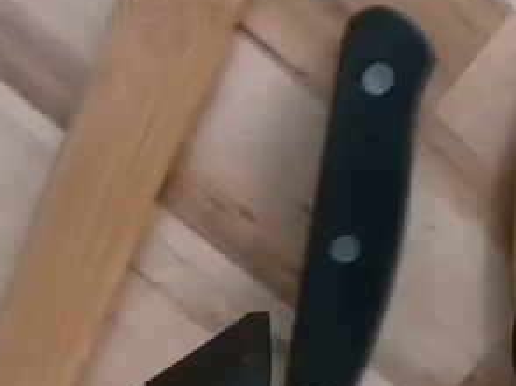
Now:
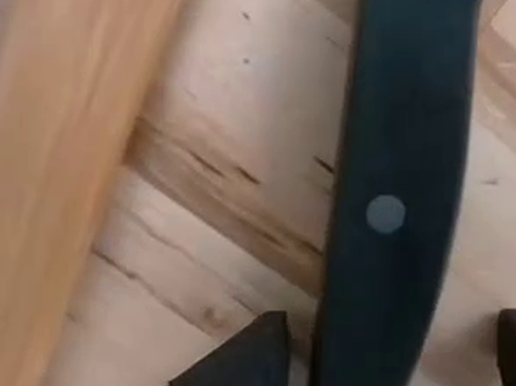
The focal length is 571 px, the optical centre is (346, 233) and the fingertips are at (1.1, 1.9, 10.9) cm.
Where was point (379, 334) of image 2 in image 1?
[335, 335]
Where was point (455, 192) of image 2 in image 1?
[397, 237]
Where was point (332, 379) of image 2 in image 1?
[301, 370]
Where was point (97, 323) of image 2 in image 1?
[125, 321]
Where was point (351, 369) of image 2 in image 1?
[317, 362]
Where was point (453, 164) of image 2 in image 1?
[396, 216]
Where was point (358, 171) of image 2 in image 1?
[327, 216]
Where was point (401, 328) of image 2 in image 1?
[354, 335]
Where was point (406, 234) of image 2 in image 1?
[360, 265]
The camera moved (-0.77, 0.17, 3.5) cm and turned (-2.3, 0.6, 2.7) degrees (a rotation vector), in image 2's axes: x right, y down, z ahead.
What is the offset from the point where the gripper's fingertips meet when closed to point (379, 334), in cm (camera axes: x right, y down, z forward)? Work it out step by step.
In image 1: (335, 335)
Lens distortion: small
With the camera's turn undone = (335, 335) rotated by (2.3, -0.6, -2.7) degrees = (333, 312)
Parallax in x = 333 − 379 = -46 px
Pixels from centre = 333 − 346 = -13 px
Depth = (focal length × move right − pixels from centre × move ahead) ÷ parallax = (571 × (-0.77) − (-13) × 3.5) ÷ (-46) = (-439.67 − (-45.5)) ÷ (-46) = -394.17 ÷ (-46) = 8.6 cm
Right of the camera = (x − centre x) × depth ÷ focal length = (379 − 346) × 8.6 ÷ 571 = 0.5 cm
Down from the camera = (y − centre y) × depth ÷ focal length = (334 − 233) × 8.6 ÷ 571 = 1.5 cm
Offset = (right, down, depth) − fingertips = (0.5, 1.5, 8.6) − (1.1, 1.9, 10.9) = (-0.6, -0.4, -2.3) cm
Is that point where the fingertips would close? maybe
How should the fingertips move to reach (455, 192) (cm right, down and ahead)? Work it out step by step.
In image 1: (397, 237)
Lens distortion: small
With the camera's turn undone = (397, 237) rotated by (2.3, -0.6, -2.7) degrees = (391, 212)
Parallax in x = 391 − 455 = -64 px
Pixels from centre = 391 − 346 = 45 px
Depth = (focal length × move right − pixels from centre × move ahead) ÷ parallax = (571 × (-0.77) − 45 × 3.5) ÷ (-64) = (-439.67 − 157.5) ÷ (-64) = -597.17 ÷ (-64) = 9.3 cm
Right of the camera = (x − centre x) × depth ÷ focal length = (455 − 346) × 9.3 ÷ 571 = 1.8 cm
Down from the camera = (y − centre y) × depth ÷ focal length = (192 − 233) × 9.3 ÷ 571 = -0.7 cm
Offset = (right, down, depth) − fingertips = (1.8, -0.7, 9.3) − (1.1, 1.9, 10.9) = (0.7, -2.6, -1.6) cm
Is that point where the fingertips would close? no
